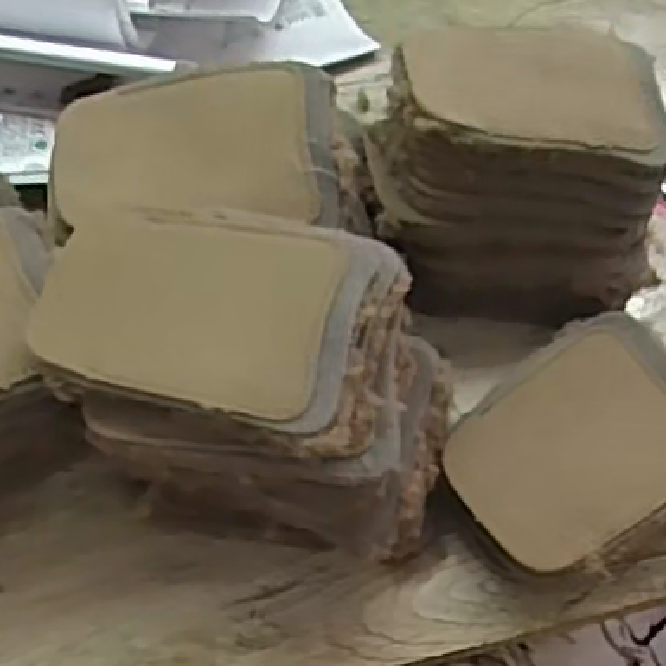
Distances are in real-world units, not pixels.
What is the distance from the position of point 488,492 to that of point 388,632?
0.250 feet

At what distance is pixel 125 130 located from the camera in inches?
18.40

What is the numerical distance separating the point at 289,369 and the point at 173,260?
0.074 m

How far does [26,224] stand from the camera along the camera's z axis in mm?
442

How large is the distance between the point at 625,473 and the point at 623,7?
37.4 centimetres

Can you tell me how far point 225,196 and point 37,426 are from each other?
0.129 m

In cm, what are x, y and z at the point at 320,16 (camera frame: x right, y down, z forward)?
(-0.7, -20.2, 64.7)

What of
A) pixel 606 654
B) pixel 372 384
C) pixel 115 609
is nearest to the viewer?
pixel 372 384

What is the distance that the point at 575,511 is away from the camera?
423 millimetres

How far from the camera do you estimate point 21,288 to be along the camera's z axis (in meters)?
0.411

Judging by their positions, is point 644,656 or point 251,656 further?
point 644,656

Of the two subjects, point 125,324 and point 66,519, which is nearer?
point 125,324

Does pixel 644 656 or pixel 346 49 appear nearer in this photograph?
pixel 346 49

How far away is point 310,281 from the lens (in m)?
0.399

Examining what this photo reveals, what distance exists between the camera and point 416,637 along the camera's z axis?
0.427 metres

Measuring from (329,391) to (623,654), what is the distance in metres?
0.708

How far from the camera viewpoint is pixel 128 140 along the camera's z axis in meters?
0.465

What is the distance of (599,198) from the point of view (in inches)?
18.11

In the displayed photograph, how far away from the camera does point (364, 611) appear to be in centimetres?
43.5

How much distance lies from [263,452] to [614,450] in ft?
0.539

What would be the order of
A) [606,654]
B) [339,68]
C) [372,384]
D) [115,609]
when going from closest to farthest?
[372,384], [115,609], [339,68], [606,654]

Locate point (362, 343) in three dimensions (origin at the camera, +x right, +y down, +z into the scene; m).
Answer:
(0.012, 0.004, 0.391)

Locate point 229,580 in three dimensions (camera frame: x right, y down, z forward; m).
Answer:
(-0.047, 0.113, 0.449)
